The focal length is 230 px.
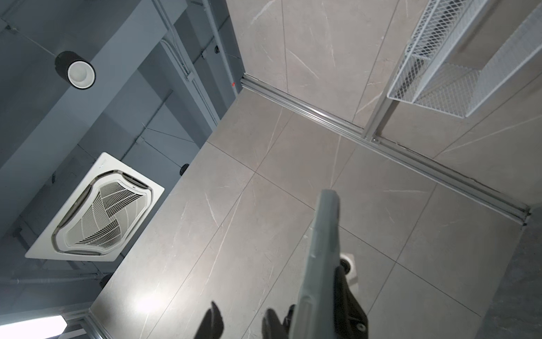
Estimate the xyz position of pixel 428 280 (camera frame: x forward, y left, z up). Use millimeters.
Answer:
(696, -431, -292)

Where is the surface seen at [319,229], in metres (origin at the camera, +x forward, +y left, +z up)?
(0.144, -0.028, -0.035)

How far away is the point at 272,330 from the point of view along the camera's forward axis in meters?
0.075

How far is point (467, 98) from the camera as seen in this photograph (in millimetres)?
473

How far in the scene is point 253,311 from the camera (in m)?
0.697

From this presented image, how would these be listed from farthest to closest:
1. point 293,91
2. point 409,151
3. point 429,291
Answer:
point 293,91 > point 409,151 > point 429,291

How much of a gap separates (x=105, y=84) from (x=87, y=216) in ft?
3.423

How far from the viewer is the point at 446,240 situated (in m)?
0.729

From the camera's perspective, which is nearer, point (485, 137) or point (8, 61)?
point (485, 137)

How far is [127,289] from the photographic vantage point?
74.9 centimetres

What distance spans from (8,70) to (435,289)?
2835 millimetres

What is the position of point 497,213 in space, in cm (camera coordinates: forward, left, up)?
(74.3, -62.5, -12.1)

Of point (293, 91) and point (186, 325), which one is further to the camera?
point (293, 91)

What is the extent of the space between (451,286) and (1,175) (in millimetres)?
2440

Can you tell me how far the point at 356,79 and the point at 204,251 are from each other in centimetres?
67.6

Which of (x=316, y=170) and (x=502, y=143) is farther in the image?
(x=316, y=170)

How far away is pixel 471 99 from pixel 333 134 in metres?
0.435

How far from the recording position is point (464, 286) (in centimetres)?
68.5

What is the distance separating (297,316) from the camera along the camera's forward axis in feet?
0.345

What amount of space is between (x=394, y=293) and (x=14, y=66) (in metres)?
2.750

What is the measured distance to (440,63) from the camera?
39.9 centimetres

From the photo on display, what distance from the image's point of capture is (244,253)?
2.493 ft

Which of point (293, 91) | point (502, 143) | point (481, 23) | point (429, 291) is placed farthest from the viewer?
point (293, 91)
